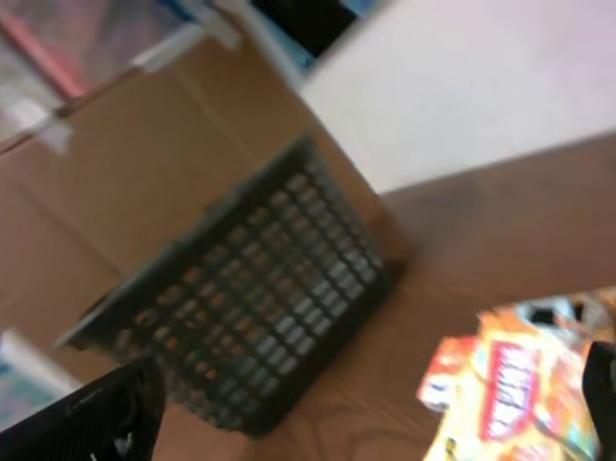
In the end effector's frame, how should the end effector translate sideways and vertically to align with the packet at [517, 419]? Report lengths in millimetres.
right by 116 mm / down by 192 mm
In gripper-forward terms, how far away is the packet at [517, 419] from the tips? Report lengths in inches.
6.2 in
